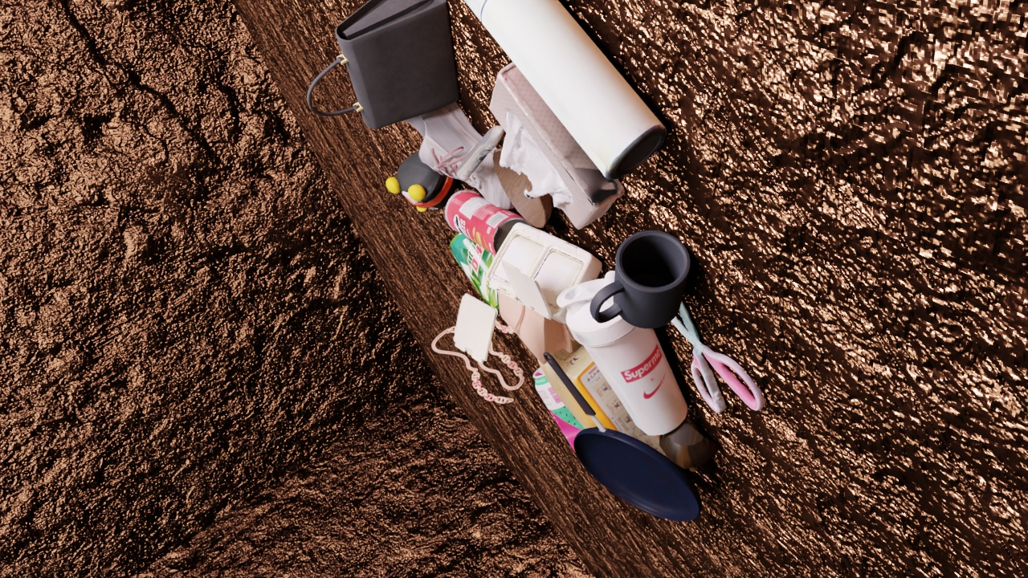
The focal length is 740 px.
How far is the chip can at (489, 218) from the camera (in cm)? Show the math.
Opposite edges: (447, 200), (505, 236)
Real span across the view ~ 10.2 cm
Span in pixels = sqrt((505 - 447)**2 + (236 - 200)**2) = 68 px
Distance = focal length * real span / span in pixels = 740 * 10.2 / 68 = 111.0 cm
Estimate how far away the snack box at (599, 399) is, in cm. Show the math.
Opposite edges: (576, 348), (664, 454)
Real span across the view ~ 20.6 cm
Span in pixels = sqrt((664 - 576)**2 + (454 - 348)**2) = 138 px
Distance = focal length * real span / span in pixels = 740 * 20.6 / 138 = 110.5 cm
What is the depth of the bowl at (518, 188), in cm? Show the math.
Opposite edges: (492, 158), (551, 213)
Real span across the view ~ 10.5 cm
Span in pixels = sqrt((551 - 492)**2 + (213 - 158)**2) = 81 px
Distance = focal length * real span / span in pixels = 740 * 10.5 / 81 = 95.9 cm
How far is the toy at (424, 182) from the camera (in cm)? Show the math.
Opposite edges: (398, 167), (446, 202)
Real span across the view ~ 10.3 cm
Span in pixels = sqrt((446 - 398)**2 + (202 - 167)**2) = 59 px
Distance = focal length * real span / span in pixels = 740 * 10.3 / 59 = 129.2 cm
